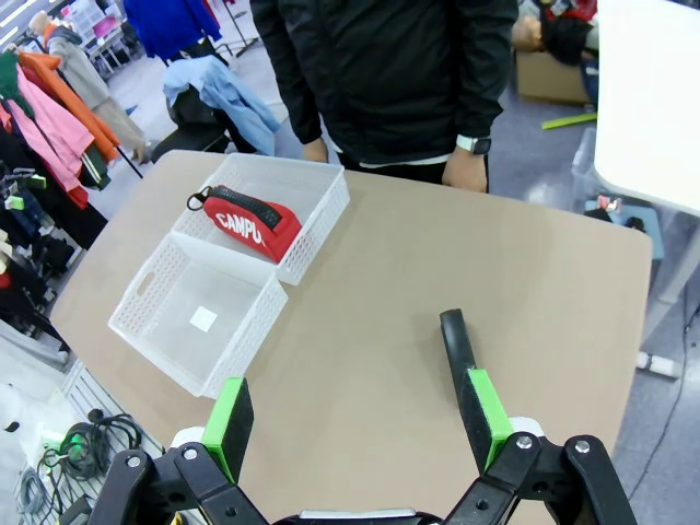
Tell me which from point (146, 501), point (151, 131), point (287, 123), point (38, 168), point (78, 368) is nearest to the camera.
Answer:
point (146, 501)

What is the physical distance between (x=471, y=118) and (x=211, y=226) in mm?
543

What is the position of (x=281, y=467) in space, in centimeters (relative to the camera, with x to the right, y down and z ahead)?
(-9.3, 26.4, 48.2)

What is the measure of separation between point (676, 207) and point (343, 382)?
60.7 cm

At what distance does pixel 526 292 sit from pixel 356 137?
0.467 metres

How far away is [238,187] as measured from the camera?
0.813 metres

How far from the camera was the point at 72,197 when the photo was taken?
158.4 centimetres

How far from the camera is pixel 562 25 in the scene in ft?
4.967

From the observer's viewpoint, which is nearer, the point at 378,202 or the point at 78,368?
the point at 378,202

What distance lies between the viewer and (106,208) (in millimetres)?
2604

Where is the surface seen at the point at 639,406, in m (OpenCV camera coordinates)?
(1.001, 0.471, 1.061)

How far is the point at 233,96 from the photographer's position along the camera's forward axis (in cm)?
197.9

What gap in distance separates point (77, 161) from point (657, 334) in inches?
101.83

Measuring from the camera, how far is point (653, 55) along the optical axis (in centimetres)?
70.0

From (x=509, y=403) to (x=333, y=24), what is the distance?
60.8 centimetres

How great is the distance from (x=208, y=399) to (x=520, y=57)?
2142 mm

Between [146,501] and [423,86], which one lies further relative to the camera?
[423,86]

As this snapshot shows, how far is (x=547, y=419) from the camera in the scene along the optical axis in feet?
1.351

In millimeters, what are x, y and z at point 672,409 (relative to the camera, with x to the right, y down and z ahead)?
(1128, 488, 1000)

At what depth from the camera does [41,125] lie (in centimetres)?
131.1

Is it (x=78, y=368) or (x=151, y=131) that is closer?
(x=78, y=368)

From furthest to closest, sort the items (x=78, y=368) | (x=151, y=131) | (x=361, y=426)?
(x=151, y=131), (x=78, y=368), (x=361, y=426)

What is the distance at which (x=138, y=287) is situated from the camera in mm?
665
